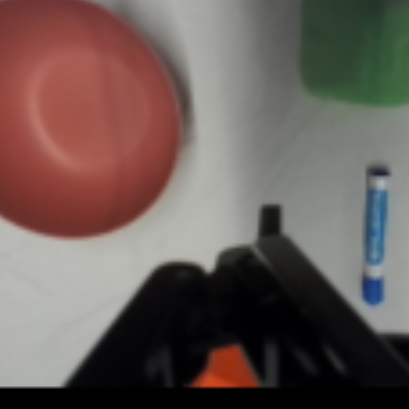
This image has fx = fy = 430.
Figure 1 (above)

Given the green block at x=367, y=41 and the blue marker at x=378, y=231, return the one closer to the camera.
The green block
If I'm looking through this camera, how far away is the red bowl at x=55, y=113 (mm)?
Roughly 374 mm
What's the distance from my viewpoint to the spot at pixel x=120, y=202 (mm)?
Roughly 351 mm
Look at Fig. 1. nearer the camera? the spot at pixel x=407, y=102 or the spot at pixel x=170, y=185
The spot at pixel x=407, y=102
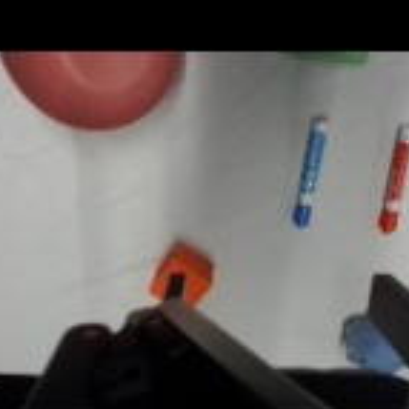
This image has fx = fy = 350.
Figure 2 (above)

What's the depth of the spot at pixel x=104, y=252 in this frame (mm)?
Roughly 442 mm
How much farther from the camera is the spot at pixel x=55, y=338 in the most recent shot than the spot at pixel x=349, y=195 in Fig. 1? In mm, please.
119 mm
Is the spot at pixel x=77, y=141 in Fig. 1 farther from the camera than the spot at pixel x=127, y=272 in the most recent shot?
No
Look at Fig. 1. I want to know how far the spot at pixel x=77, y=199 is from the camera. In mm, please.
Roughly 369 mm
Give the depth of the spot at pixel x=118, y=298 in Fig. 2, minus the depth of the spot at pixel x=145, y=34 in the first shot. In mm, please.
110 mm
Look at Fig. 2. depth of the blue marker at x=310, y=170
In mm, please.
Roughly 393 mm
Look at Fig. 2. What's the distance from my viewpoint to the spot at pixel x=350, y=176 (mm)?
Roughly 407 mm
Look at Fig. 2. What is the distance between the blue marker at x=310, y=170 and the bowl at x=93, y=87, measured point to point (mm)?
Roughly 254 mm
